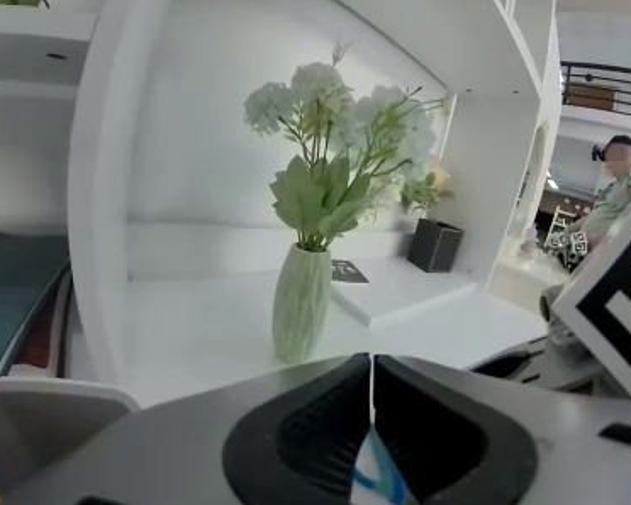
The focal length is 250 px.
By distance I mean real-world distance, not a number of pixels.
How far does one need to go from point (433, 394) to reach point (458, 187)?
0.67 metres

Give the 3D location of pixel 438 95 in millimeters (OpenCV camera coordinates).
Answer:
(310, -415, 545)

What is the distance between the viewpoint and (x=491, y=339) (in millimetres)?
352

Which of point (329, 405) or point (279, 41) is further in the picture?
point (279, 41)

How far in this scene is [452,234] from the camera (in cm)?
55.9

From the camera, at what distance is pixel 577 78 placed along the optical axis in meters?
2.03

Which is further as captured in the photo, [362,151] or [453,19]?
[453,19]

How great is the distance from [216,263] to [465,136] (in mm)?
666

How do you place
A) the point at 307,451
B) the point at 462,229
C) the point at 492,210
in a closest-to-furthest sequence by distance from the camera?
the point at 307,451 < the point at 492,210 < the point at 462,229

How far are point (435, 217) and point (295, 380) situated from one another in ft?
2.26

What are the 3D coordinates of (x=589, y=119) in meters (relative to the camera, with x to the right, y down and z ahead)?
(3.567, -1.752, 1.916)

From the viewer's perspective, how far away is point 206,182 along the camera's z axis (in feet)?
1.22

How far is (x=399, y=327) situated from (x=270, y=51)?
1.533ft

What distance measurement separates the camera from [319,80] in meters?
0.17

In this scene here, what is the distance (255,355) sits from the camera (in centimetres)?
27.2

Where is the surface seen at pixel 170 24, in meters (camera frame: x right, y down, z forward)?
(-0.207, -0.286, 0.250)

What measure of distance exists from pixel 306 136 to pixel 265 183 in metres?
0.23

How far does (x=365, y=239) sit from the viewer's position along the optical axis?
569 millimetres

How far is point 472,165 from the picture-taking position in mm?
560

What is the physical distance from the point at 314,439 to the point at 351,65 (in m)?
0.53

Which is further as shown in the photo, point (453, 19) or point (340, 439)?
point (453, 19)

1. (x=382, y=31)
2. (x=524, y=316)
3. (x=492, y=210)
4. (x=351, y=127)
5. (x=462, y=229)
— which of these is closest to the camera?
(x=351, y=127)

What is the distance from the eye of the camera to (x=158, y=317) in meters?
0.29
